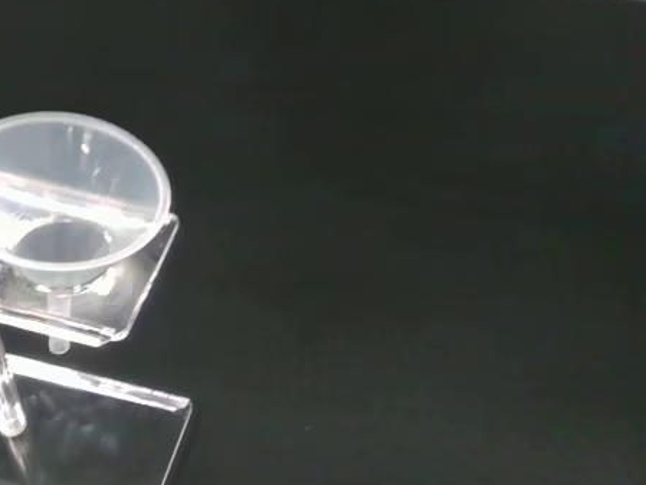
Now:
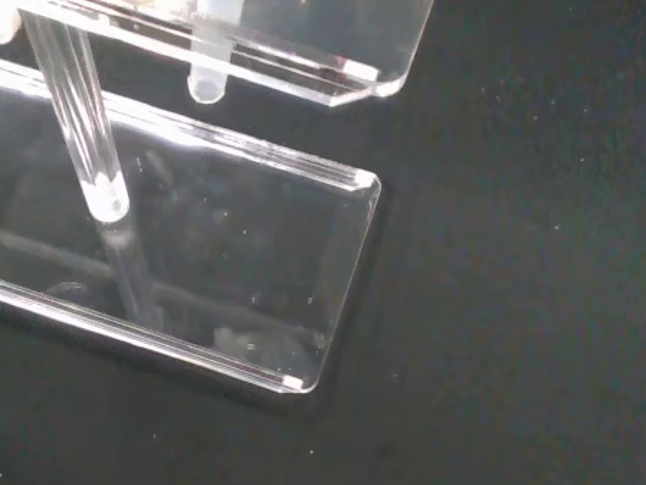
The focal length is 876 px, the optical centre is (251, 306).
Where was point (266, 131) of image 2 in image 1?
[120, 375]
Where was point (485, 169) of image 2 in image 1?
[260, 393]
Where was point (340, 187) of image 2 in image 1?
[165, 408]
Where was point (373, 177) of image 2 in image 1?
[187, 401]
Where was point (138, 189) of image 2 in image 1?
[34, 415]
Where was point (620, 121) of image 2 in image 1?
[346, 361]
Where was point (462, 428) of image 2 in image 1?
out of view
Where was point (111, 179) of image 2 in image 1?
[12, 406]
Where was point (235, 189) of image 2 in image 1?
[97, 412]
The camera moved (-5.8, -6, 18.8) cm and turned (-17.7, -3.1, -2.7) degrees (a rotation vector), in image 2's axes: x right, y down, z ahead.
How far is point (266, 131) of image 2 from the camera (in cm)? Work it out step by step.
Same point in image 1: (120, 375)
Lens distortion: small
With the camera's turn undone = (120, 375) rotated by (17.7, 3.1, 2.7) degrees = (169, 96)
Parallax in x = 169 - 266 = -97 px
Pixels from centre = 169 - 251 = -82 px
Depth = (focal length · move right - pixels from centre · move ahead) / parallax = (876 · (-5.8) - (-82) · 18.8) / (-97) = (-5080.8 - (-1541.6)) / (-97) = -3539.2 / (-97) = 36.5 cm
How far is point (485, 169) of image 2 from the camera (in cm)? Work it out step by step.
Same point in image 1: (260, 393)
Lens distortion: small
With the camera's turn undone = (260, 393) rotated by (17.7, 3.1, 2.7) degrees = (311, 121)
Parallax in x = 311 - 485 = -174 px
Pixels from centre = 311 - 251 = 60 px
Depth = (focal length · move right - pixels from centre · move ahead) / parallax = (876 · (-5.8) - 60 · 18.8) / (-174) = (-5080.8 - 1128) / (-174) = -6208.8 / (-174) = 35.7 cm
